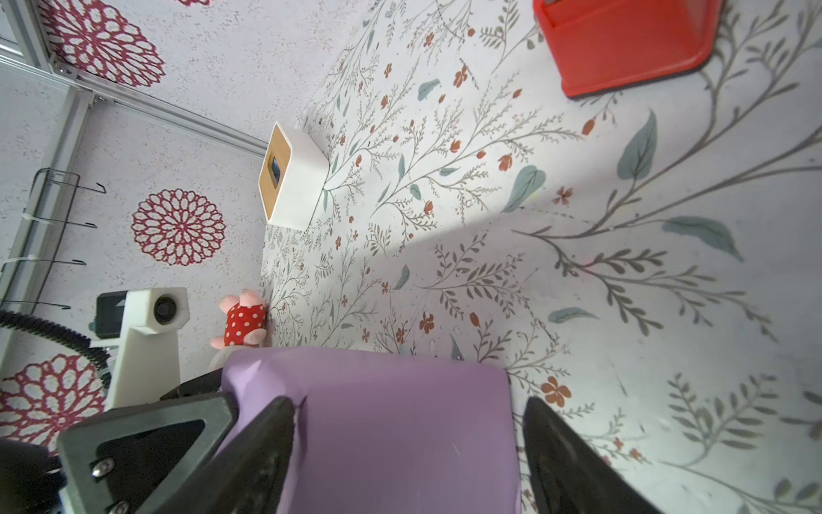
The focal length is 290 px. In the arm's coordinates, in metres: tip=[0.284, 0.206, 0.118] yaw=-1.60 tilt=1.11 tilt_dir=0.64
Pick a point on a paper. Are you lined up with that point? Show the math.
Paper: at (390, 422)
Spot straight below the gripper: (556, 392)
Offset right in the picture ≈ -0.029 m
Offset up in the picture ≈ -0.008 m
Picture right, in the arm's axes = (cos(yaw), sin(yaw)) = (cos(-1.60), sin(-1.60)) = (-0.029, -1.000)
Picture up, in the arm's axes = (-sin(yaw), cos(yaw)) = (1.000, -0.029)
Move = offset right × picture right + offset up × picture up = -0.029 × (-0.029, -1.000) + (-0.008) × (1.000, -0.029) = (-0.007, 0.029) m
Goal = tip + move = (0.284, 0.206) + (-0.007, 0.029) = (0.277, 0.235) m
Length of the move = √((-0.007)² + 0.029²) = 0.030 m
Lined up (within 0.02 m)? 0.030 ≥ 0.02, so no
